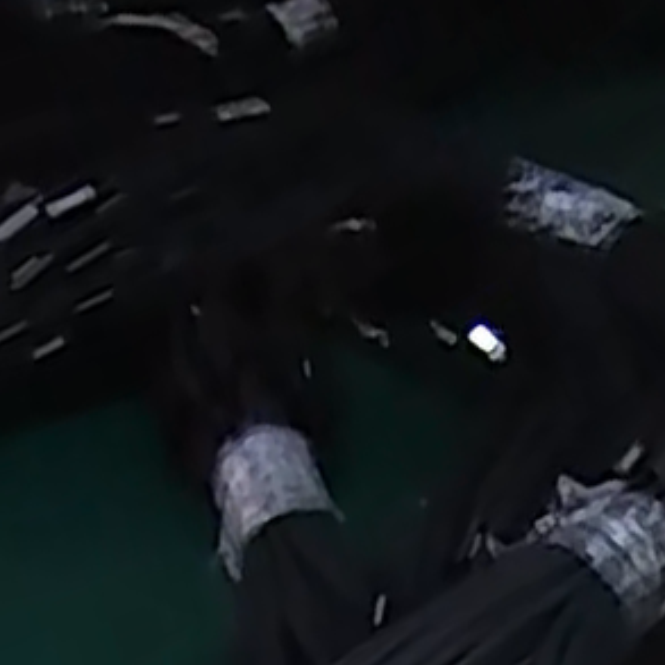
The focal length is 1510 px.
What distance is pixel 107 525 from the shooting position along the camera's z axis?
526 mm

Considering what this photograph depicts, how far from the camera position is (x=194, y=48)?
2.490ft

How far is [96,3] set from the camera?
837 mm

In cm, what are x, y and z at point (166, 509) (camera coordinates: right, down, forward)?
(-5.5, 5.9, 52.2)

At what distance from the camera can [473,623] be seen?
371 millimetres

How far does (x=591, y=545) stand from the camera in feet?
1.32

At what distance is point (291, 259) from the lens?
636 millimetres

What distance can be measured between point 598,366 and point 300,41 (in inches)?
14.58

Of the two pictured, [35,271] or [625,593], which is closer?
[625,593]

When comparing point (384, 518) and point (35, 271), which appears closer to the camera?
point (384, 518)

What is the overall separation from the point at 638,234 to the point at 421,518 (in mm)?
184

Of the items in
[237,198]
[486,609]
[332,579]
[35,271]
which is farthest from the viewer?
[237,198]

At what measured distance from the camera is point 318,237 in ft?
2.12

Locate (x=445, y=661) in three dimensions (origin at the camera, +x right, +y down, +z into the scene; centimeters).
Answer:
(2.7, 7.8, 36.3)

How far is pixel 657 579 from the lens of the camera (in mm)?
402

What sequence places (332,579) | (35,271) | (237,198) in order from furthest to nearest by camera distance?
(237,198)
(35,271)
(332,579)

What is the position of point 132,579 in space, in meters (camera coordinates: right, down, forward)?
(-0.064, 0.079, 0.503)

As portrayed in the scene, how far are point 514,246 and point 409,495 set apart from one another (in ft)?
0.55

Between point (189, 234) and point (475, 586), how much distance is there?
0.24m

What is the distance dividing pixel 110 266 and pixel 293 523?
0.456 feet

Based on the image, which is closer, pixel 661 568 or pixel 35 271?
pixel 661 568

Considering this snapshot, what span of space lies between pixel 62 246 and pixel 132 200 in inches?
1.46

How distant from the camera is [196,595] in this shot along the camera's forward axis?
492mm
